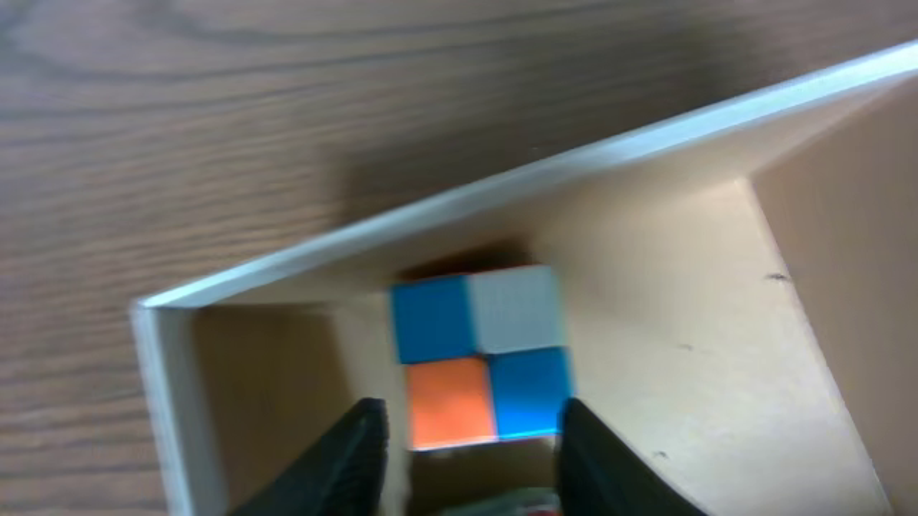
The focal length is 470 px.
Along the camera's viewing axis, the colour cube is 14 cm out.
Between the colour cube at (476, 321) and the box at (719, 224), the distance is 12 cm.
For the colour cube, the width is 5 cm.
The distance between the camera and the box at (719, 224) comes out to 19 cm.
